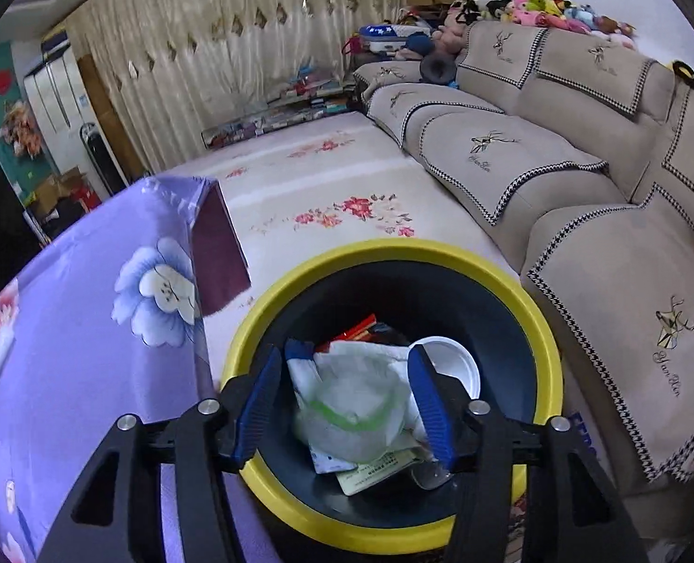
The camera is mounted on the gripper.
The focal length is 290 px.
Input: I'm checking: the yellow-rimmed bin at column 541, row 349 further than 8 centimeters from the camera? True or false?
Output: True
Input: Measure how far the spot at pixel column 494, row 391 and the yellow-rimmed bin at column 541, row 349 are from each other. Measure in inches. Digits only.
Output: 2.9
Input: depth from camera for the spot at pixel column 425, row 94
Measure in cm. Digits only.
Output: 120.6
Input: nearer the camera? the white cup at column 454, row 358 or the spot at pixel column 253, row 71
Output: white cup at column 454, row 358
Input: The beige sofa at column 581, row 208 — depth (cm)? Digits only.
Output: 54.1
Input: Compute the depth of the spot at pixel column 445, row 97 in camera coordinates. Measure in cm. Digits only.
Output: 117.9
